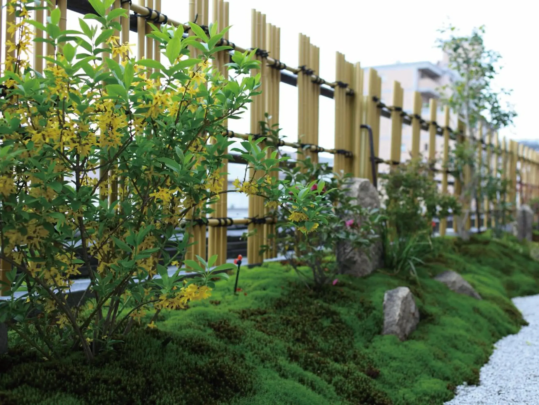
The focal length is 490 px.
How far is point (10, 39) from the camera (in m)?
2.625
